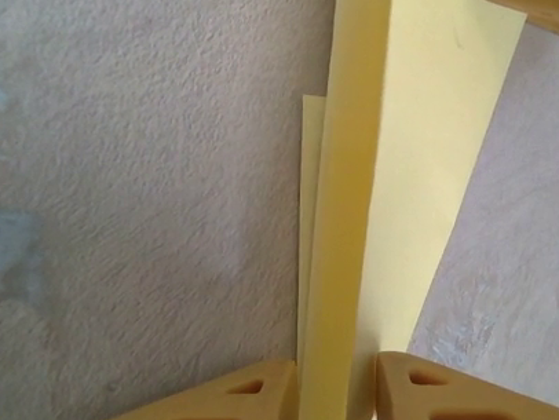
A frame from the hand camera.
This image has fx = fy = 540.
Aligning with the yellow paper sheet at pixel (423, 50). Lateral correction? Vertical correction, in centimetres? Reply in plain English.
Jog 1.7 centimetres to the right and 5.0 centimetres up.
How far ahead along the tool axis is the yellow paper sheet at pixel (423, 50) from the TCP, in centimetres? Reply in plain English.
The yellow paper sheet at pixel (423, 50) is 3.0 centimetres ahead.
